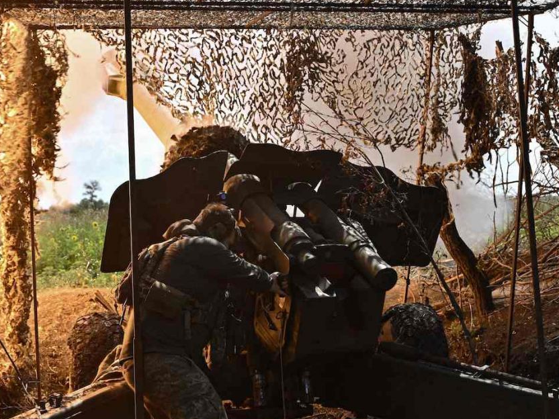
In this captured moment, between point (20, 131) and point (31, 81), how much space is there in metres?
0.38

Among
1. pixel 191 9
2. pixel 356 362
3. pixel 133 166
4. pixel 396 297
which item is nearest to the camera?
pixel 133 166

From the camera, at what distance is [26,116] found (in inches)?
286

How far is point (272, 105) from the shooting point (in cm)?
770

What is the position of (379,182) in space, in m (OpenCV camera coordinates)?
(0.67, -0.18, 6.99)

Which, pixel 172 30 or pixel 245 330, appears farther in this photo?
pixel 172 30

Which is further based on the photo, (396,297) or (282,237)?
(396,297)

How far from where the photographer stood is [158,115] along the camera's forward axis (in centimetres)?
969

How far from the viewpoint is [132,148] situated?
4761mm

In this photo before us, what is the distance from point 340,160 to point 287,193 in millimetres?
606

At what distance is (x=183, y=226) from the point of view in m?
5.66

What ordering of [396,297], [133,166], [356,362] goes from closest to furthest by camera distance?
[133,166] < [356,362] < [396,297]

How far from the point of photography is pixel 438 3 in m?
7.42

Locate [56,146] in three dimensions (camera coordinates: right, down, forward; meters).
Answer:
(-1.60, -0.46, 7.49)

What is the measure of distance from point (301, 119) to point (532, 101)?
1677 millimetres

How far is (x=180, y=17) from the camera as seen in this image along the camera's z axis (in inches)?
298

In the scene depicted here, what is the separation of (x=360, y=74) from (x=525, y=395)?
137 inches

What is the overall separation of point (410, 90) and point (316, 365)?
3066 mm

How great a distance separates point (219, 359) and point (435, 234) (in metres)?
2.10

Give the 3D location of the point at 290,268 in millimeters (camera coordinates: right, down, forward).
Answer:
(60, 316, 5519)

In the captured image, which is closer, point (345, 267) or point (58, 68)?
point (345, 267)

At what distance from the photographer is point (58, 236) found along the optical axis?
17.7m

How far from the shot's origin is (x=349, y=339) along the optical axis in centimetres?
563
